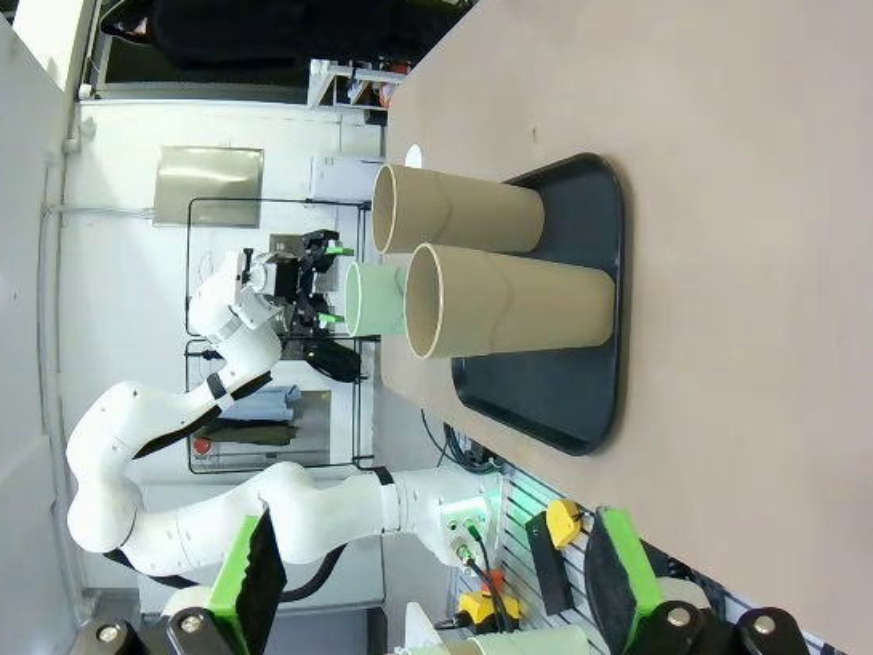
is the tan cup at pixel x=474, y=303 more than 6 centimeters across
Return a boolean. True
Hey, the place where the tan cup at pixel x=474, y=303 is: how would the tray at pixel x=553, y=396 have to move to get there, in the camera's left/right, up/down and forward/back? Left by 8.9 centimeters / up by 7.2 centimeters / back by 15.1 centimeters
